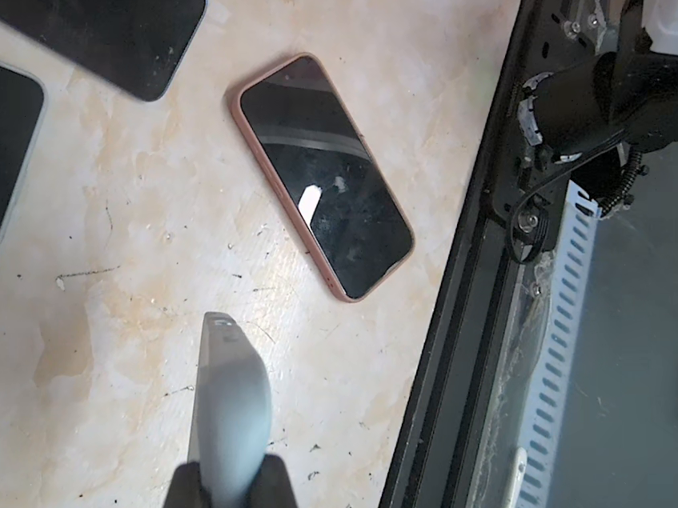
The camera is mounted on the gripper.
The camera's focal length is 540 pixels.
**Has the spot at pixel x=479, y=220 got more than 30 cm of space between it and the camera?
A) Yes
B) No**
A

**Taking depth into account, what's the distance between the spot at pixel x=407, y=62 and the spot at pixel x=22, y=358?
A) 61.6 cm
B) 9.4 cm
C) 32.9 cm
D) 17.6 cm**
C

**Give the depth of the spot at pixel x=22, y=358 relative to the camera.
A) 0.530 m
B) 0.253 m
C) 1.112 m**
B

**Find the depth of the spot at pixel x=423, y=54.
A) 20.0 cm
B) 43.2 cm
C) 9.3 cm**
B

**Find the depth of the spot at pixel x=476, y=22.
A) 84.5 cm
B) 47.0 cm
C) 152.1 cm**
B

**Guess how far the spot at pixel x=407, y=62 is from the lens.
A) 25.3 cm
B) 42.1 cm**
B

